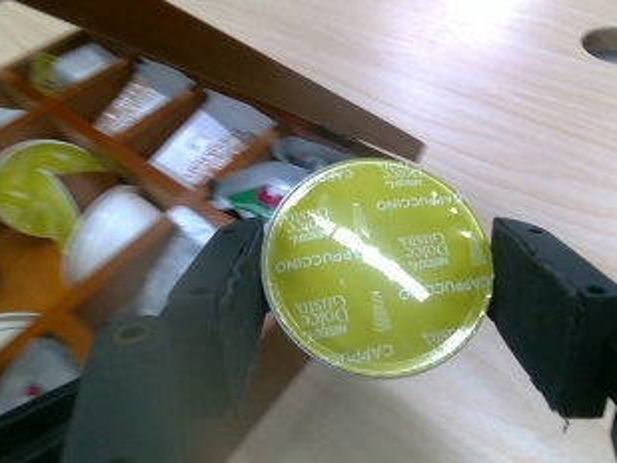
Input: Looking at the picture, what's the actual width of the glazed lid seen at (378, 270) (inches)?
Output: approx. 1.7in
